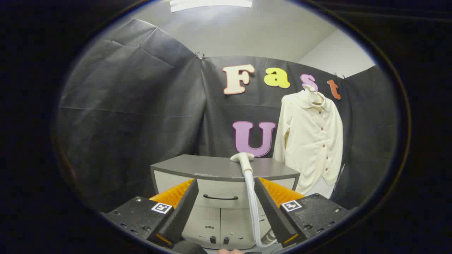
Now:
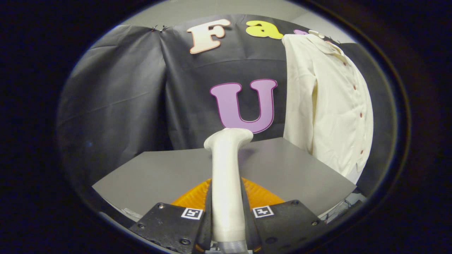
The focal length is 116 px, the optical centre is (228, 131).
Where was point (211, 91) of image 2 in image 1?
[233, 125]
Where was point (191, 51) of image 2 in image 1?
[224, 91]
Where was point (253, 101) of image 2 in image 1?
[258, 136]
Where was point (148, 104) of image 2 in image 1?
[192, 124]
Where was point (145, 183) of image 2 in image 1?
[199, 166]
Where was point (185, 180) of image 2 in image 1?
[222, 166]
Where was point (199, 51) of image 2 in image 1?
[230, 93]
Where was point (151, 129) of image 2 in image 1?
[191, 141]
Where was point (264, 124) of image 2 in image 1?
[263, 151]
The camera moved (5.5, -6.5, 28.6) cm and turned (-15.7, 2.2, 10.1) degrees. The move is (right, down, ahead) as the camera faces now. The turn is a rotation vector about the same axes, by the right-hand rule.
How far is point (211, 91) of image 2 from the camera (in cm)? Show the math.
In image 1: (233, 125)
Lens distortion: too large to triangulate
Depth by eye ≈ 53.8 cm
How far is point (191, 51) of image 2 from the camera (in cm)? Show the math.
In image 1: (224, 91)
Lens distortion: too large to triangulate
Depth by eye ≈ 46.1 cm
